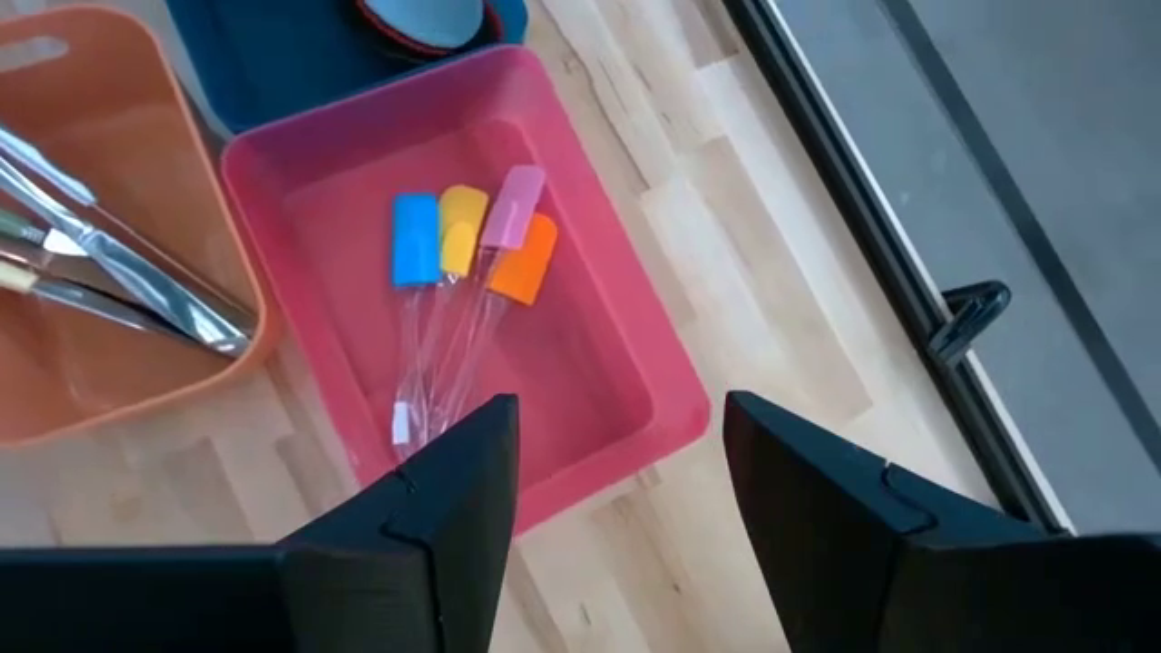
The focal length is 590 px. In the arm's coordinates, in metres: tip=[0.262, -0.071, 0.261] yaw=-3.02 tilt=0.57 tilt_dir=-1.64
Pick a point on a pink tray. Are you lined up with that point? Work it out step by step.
Pink tray: pixel (432, 133)
Where the gripper would land: (543, 434)
Error right in the picture ≈ -0.077 m
Error up in the picture ≈ 0.196 m
Picture right, in the arm's axes = (cos(yaw), sin(yaw)) = (cos(-3.02), sin(-3.02)) = (-0.993, -0.121)
Picture up, in the arm's axes = (-sin(yaw), cos(yaw)) = (0.121, -0.993)
Move = error right * picture right + error up * picture up = -0.077 * (-0.993, -0.121) + 0.196 * (0.121, -0.993) = (0.100, -0.185) m
Target = tip + move = (0.262, -0.071) + (0.100, -0.185) = (0.362, -0.256) m
Distance to move = sqrt(0.100^2 + (-0.185)^2) = 0.210 m
Lined up (within 0.02 m)? 0.210 >= 0.02, so no
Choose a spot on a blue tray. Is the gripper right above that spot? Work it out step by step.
Blue tray: pixel (283, 57)
Where the gripper would land: (543, 434)
Error right in the picture ≈ -0.178 m
Error up in the picture ≈ 0.245 m
Picture right, in the arm's axes = (cos(yaw), sin(yaw)) = (cos(-3.02), sin(-3.02)) = (-0.993, -0.121)
Picture up, in the arm's axes = (-sin(yaw), cos(yaw)) = (0.121, -0.993)
Move = error right * picture right + error up * picture up = -0.178 * (-0.993, -0.121) + 0.245 * (0.121, -0.993) = (0.206, -0.222) m
Target = tip + move = (0.262, -0.071) + (0.206, -0.222) = (0.468, -0.293) m
Distance to move = sqrt(0.206^2 + (-0.222)^2) = 0.303 m
Lined up (within 0.02 m)? 0.303 >= 0.02, so no
